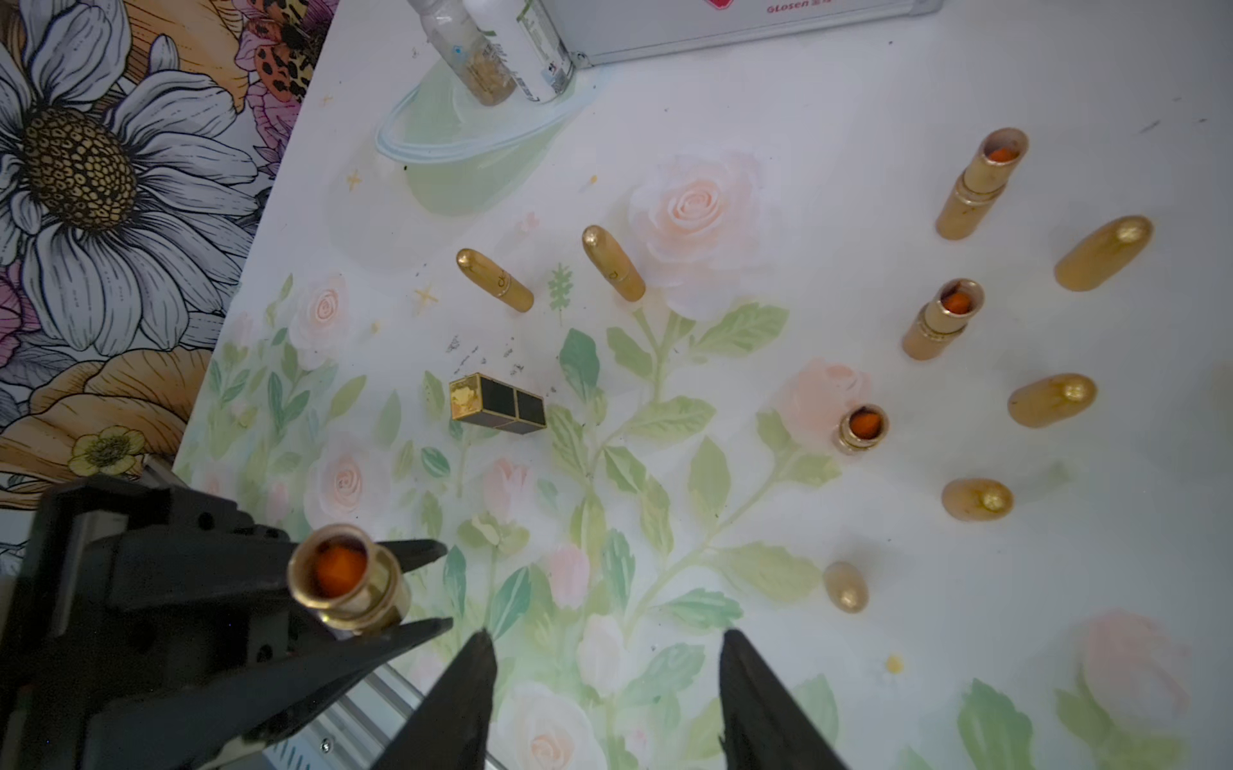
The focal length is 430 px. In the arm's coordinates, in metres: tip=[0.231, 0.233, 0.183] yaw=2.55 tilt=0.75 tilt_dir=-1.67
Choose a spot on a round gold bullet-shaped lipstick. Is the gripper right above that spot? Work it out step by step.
Round gold bullet-shaped lipstick: at (1055, 396)
Spot straight below the gripper: (728, 546)
Error right in the picture ≈ 0.144 m
Error up in the picture ≈ 0.070 m
Picture right, in the arm's axes = (cos(yaw), sin(yaw)) = (cos(2.55), sin(2.55)) = (-0.830, 0.558)
Picture up, in the arm's axes = (-sin(yaw), cos(yaw)) = (-0.558, -0.830)
Move = error right × picture right + error up × picture up = 0.144 × (-0.830, 0.558) + 0.070 × (-0.558, -0.830) = (-0.159, 0.022) m
Target = tip + move = (0.231, 0.233) + (-0.159, 0.022) = (0.072, 0.255) m
Distance to move = √((-0.159)² + 0.022²) = 0.161 m
Lined up (within 0.02 m)? 0.161 ≥ 0.02, so no
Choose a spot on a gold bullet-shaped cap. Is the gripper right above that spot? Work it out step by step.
Gold bullet-shaped cap: at (485, 274)
Spot straight below the gripper: (728, 546)
Error right in the picture ≈ -0.148 m
Error up in the picture ≈ 0.166 m
Picture right, in the arm's axes = (cos(yaw), sin(yaw)) = (cos(2.55), sin(2.55)) = (-0.830, 0.558)
Picture up, in the arm's axes = (-sin(yaw), cos(yaw)) = (-0.558, -0.830)
Move = error right × picture right + error up × picture up = -0.148 × (-0.830, 0.558) + 0.166 × (-0.558, -0.830) = (0.030, -0.220) m
Target = tip + move = (0.231, 0.233) + (0.030, -0.220) = (0.261, 0.013) m
Distance to move = √(0.030² + (-0.220)²) = 0.222 m
Lined up (within 0.02 m)? 0.222 ≥ 0.02, so no
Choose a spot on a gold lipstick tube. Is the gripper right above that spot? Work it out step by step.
Gold lipstick tube: at (982, 180)
Spot straight below the gripper: (728, 546)
Error right in the picture ≈ 0.126 m
Error up in the picture ≈ 0.163 m
Picture right, in the arm's axes = (cos(yaw), sin(yaw)) = (cos(2.55), sin(2.55)) = (-0.830, 0.558)
Picture up, in the arm's axes = (-sin(yaw), cos(yaw)) = (-0.558, -0.830)
Move = error right × picture right + error up × picture up = 0.126 × (-0.830, 0.558) + 0.163 × (-0.558, -0.830) = (-0.196, -0.065) m
Target = tip + move = (0.231, 0.233) + (-0.196, -0.065) = (0.035, 0.168) m
Distance to move = √((-0.196)² + (-0.065)²) = 0.206 m
Lined up (within 0.02 m)? 0.206 ≥ 0.02, so no
